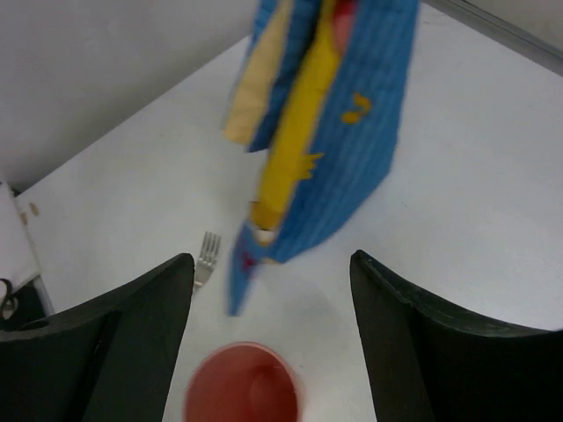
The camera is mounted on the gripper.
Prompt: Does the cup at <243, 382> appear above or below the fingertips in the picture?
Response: The cup at <243, 382> appears below the fingertips in the picture.

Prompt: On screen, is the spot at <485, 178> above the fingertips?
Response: Yes.

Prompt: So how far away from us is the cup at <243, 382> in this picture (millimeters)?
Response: Roughly 317mm from the viewpoint.

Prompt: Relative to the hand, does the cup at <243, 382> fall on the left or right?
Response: Left, no doubt.

